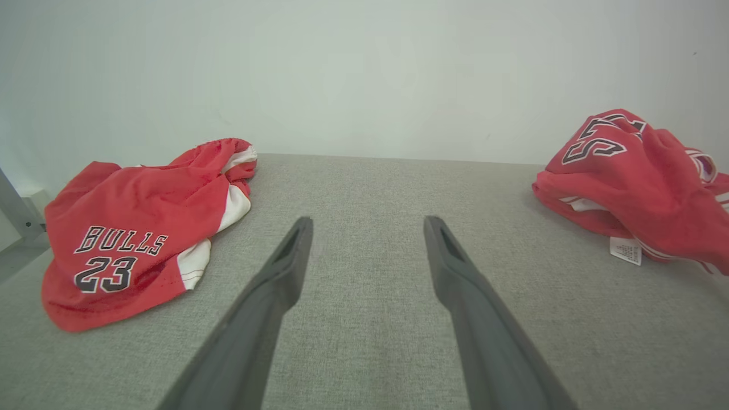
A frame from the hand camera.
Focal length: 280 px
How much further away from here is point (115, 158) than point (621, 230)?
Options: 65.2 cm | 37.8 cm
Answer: 37.8 cm
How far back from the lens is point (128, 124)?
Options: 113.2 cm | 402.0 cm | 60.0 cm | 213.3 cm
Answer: 60.0 cm
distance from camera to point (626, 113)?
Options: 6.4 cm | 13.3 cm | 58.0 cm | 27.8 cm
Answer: 27.8 cm
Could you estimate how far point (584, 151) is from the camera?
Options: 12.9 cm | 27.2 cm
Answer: 27.2 cm
